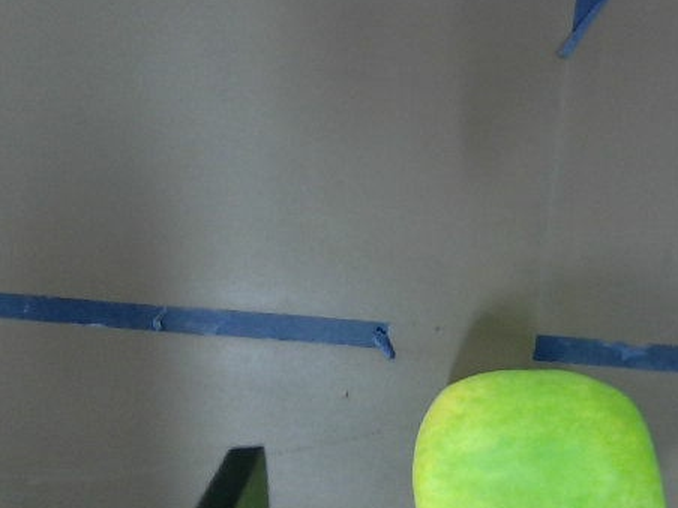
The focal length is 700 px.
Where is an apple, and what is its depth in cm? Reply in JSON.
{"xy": [537, 472], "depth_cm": 19.6}
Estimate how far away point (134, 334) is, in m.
0.25
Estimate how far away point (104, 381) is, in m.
0.26
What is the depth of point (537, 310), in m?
0.24
